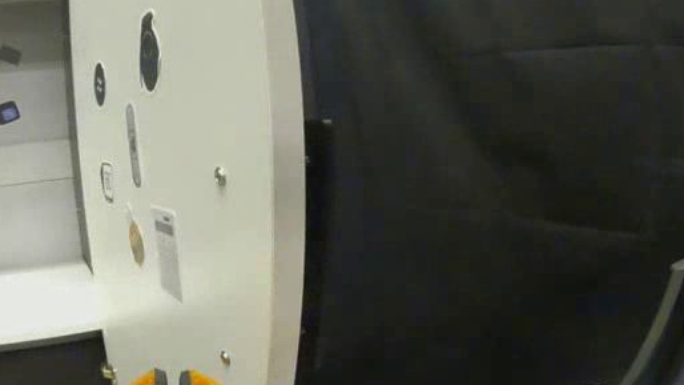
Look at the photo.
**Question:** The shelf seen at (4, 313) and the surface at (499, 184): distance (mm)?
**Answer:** 878 millimeters.

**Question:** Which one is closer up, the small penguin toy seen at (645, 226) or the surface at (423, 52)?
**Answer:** Can't see any small penguin toy.

